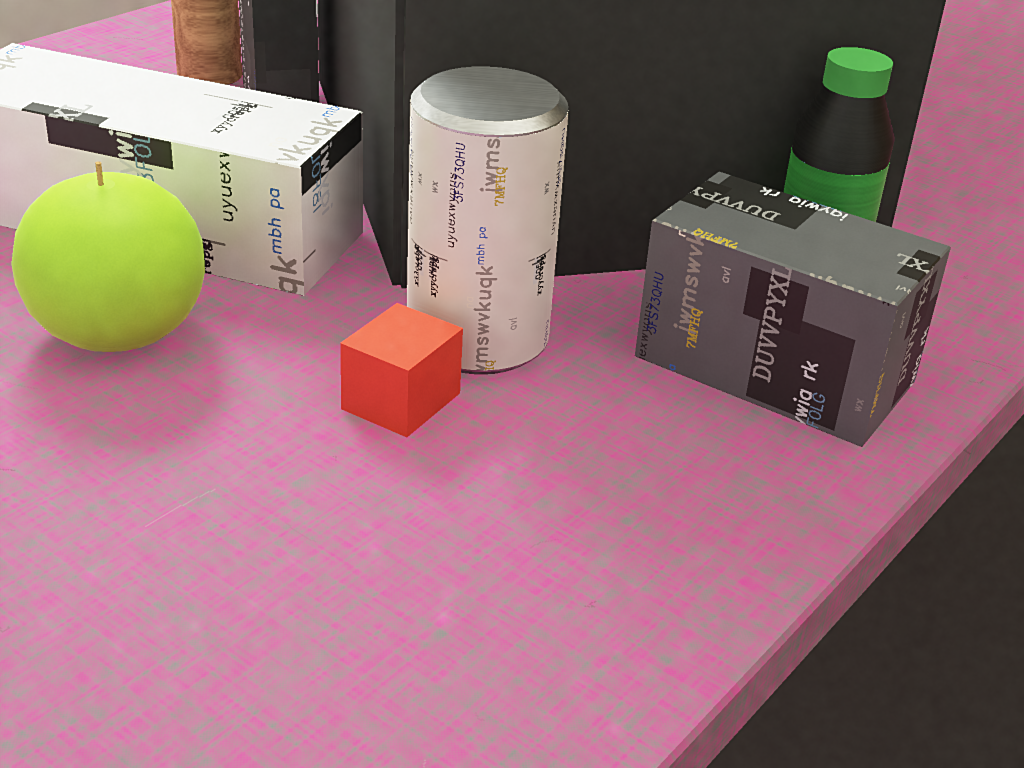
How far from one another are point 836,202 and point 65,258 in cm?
35.2

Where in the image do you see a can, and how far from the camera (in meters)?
(486, 209), 0.571 meters

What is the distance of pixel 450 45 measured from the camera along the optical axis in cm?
61.6

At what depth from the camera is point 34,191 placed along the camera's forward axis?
0.69m

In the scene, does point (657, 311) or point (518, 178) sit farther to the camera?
point (657, 311)

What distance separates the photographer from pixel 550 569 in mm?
517

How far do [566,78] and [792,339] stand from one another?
0.16 m

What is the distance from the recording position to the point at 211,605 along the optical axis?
1.611 ft

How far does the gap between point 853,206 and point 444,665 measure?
1.052ft

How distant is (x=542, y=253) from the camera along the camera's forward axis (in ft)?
1.96

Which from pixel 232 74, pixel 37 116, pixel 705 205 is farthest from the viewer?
pixel 232 74

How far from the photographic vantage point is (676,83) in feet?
2.15

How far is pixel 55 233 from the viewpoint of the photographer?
57.4 cm

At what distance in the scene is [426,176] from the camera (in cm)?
57.5

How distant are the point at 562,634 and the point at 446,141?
0.668ft

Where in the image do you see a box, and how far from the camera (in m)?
(197,146), 0.642 m

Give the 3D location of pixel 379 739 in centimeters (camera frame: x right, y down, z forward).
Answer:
(-4.3, 11.4, 44.5)

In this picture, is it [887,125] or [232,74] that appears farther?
[232,74]

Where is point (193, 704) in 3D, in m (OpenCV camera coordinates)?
(-0.104, 0.105, 0.453)
